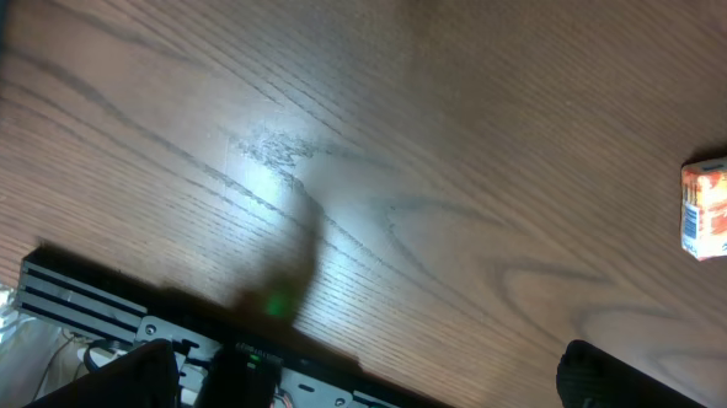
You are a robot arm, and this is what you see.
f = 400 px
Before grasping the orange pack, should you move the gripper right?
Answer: yes
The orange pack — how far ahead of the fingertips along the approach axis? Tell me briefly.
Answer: Roughly 190 mm ahead of the tips.
